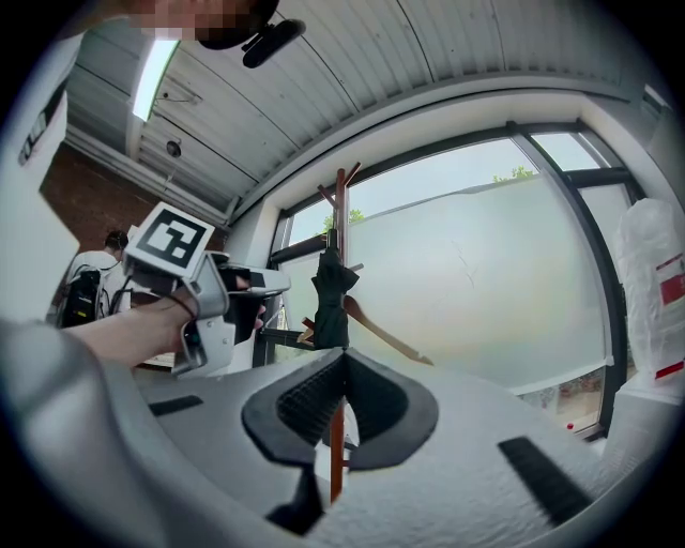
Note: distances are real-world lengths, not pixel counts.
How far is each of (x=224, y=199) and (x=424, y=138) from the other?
2.698 m

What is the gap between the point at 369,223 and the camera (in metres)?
1.228

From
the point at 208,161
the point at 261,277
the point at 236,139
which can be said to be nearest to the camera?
the point at 261,277

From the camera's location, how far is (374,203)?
1289 millimetres

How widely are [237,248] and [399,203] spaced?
1850 millimetres

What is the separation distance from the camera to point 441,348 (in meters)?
0.701

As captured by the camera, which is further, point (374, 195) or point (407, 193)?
point (374, 195)

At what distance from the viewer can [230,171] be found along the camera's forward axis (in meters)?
1.595

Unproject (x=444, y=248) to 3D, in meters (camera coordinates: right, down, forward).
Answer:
(0.592, -0.126, 0.845)

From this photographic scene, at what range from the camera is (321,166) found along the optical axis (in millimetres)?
1359

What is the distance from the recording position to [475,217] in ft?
2.544

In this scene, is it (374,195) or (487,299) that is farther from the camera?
(374,195)

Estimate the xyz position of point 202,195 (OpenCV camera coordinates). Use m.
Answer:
(-2.169, -1.160, 1.879)

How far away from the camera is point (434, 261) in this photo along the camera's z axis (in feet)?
2.833

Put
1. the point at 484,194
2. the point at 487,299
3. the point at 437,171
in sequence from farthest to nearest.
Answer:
1. the point at 437,171
2. the point at 484,194
3. the point at 487,299

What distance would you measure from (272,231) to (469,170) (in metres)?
1.993

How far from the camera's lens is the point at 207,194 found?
1876mm

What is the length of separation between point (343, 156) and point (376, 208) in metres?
0.570

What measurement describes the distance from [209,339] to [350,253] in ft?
3.818

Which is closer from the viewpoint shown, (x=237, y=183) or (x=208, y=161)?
(x=208, y=161)

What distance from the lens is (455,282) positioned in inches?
30.00

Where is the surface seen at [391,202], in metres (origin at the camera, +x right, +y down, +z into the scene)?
(0.378, -0.535, 1.190)

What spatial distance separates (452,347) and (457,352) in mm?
38
